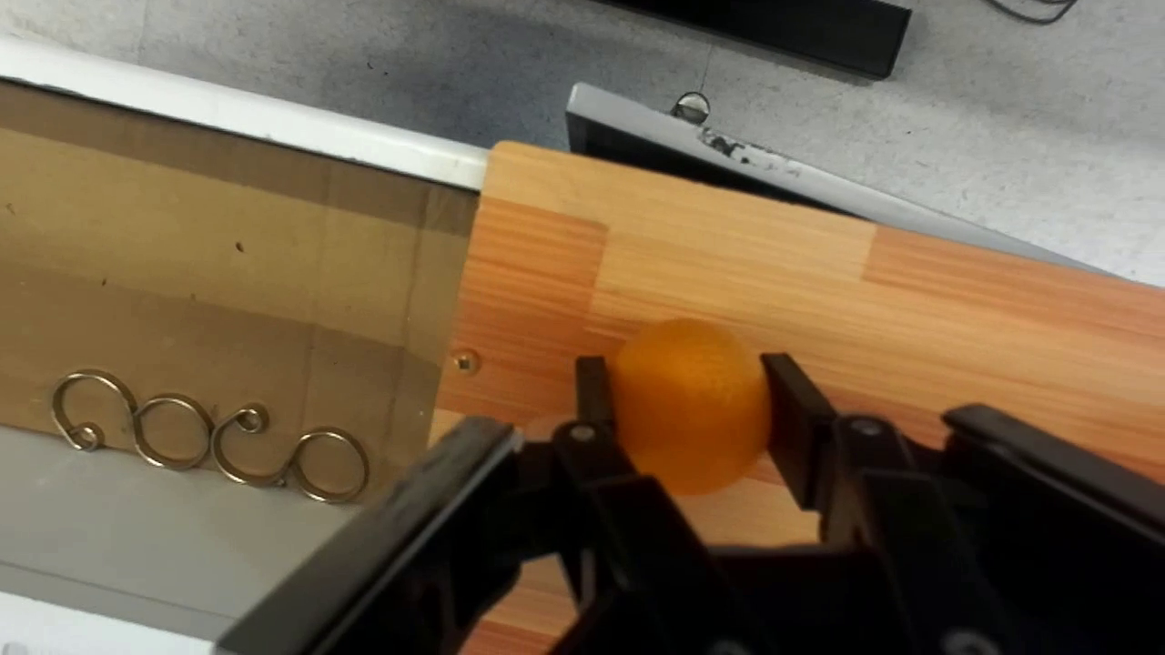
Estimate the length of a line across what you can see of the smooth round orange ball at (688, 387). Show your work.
Physical span: about 4.2 cm
Endpoints: (678, 318), (705, 493)
Span in pixels = sqrt((705 - 678)^2 + (493 - 318)^2) = 177 px
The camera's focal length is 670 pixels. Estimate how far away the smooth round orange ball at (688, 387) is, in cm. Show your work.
Distance = focal length * physical span / span in pixels = 670 * 4.2 / 177 = 15.9 cm
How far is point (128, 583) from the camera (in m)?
0.246
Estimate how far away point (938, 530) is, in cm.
9.0
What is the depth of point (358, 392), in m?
0.301
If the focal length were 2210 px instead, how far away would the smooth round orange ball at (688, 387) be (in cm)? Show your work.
Distance = focal length * physical span / span in pixels = 2210 * 4.2 / 177 = 52.4 cm
